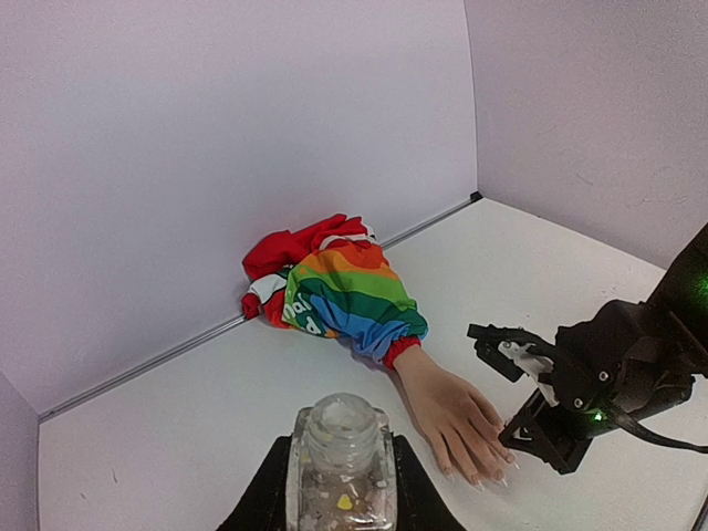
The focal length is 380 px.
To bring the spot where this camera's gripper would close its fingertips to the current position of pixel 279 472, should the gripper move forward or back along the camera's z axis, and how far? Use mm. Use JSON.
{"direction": "back", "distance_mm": 20}

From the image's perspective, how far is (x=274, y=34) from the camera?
53.6cm

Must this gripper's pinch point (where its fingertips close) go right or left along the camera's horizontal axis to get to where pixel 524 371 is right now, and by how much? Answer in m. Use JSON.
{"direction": "right", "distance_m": 0.154}

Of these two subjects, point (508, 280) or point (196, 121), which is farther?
point (508, 280)

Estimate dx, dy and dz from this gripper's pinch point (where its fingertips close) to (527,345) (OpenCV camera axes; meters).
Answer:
(0.150, 0.020, 0.186)

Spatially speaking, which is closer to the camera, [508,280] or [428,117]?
[508,280]

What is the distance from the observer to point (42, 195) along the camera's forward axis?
0.429 meters

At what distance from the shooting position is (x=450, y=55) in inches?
29.37

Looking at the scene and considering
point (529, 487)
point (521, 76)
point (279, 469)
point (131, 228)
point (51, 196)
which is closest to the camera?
point (279, 469)

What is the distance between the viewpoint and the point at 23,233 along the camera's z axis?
42.8 centimetres

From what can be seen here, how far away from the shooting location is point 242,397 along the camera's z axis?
0.505 meters

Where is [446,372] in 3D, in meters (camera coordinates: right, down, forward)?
(0.130, 0.145, 0.455)

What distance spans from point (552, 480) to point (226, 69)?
705 mm

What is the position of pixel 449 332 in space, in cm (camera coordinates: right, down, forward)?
(15.9, 11.2, 54.9)

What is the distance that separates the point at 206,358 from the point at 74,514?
1.106 feet

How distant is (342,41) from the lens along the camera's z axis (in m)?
0.603

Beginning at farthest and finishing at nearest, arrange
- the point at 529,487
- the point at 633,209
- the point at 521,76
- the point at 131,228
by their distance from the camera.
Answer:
the point at 521,76 → the point at 633,209 → the point at 131,228 → the point at 529,487

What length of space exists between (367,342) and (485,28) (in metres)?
0.727

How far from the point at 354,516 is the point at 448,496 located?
361mm

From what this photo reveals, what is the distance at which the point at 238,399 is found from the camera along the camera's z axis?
1.655 feet

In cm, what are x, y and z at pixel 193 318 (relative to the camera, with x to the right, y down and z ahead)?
(-27.8, 10.9, 65.0)

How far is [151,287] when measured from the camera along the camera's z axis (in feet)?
1.913

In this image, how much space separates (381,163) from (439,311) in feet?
1.098

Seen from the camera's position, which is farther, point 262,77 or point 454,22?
point 454,22

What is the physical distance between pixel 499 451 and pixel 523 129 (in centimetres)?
68.9

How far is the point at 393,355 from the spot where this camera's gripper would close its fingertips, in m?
0.396

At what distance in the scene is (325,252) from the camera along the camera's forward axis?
1.994 feet
